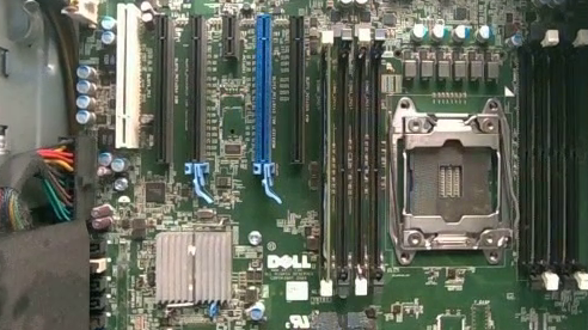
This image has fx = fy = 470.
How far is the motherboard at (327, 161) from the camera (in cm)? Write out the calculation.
True size ≈ 30.5 cm
Edge pixels: (99, 164), (585, 159)
Size in pixels = √((585 − 99)² + (164 − 159)²) = 486 px
Distance = focal length × true size ÷ size in pixels = 470 × 30.5 ÷ 486 = 29.5 cm
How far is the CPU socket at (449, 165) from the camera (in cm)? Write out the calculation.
True size ≈ 8.5 cm
Edge pixels: (449, 114), (450, 251)
Size in pixels = √((450 − 449)² + (251 − 114)²) = 137 px
Distance = focal length × true size ÷ size in pixels = 470 × 8.5 ÷ 137 = 29.2 cm
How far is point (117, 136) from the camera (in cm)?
27.9
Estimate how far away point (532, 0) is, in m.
0.302
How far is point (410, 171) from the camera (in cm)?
29.5
